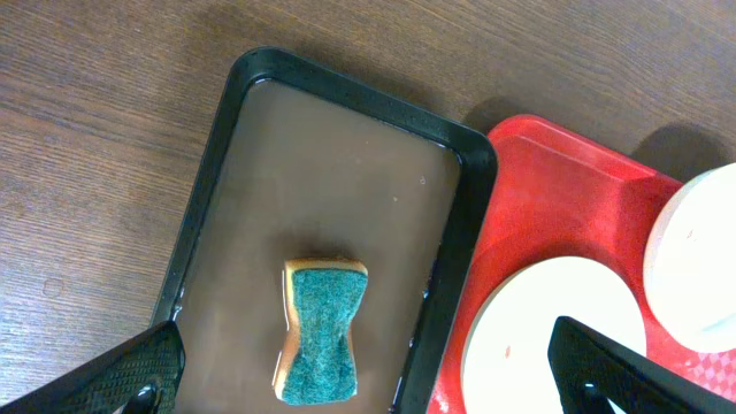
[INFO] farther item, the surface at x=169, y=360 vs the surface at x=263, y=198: The surface at x=263, y=198
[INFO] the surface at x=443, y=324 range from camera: 27.0 centimetres
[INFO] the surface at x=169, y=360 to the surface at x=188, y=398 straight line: 19.6 centimetres
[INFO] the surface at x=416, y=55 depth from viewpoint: 28.9 centimetres
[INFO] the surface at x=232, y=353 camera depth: 25.4 centimetres
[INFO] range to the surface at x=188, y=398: 24.6 centimetres
